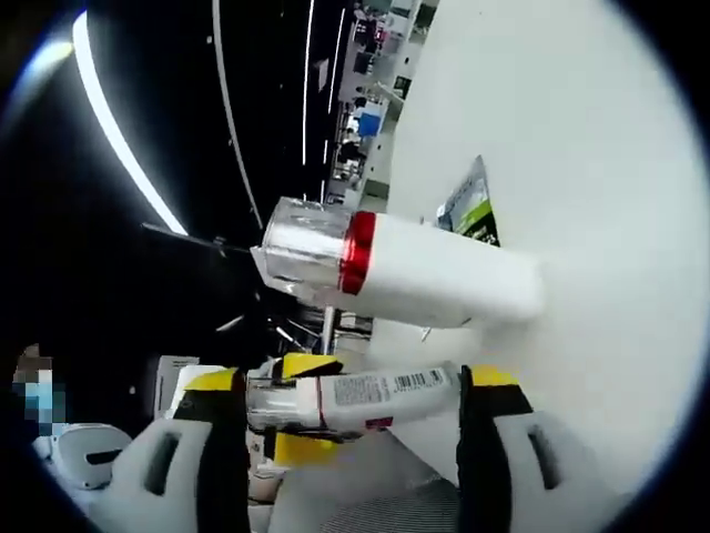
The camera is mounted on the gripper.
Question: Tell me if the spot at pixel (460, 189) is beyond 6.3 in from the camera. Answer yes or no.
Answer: Yes.

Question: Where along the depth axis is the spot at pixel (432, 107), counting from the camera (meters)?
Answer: 0.436 m.

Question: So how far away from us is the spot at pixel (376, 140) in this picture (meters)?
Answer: 2.490 m.

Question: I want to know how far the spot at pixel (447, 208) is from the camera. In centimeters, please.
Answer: 29.7 cm.

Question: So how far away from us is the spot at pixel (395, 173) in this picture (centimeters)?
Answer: 79.0 cm.

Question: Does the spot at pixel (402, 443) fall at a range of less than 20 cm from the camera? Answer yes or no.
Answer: No.

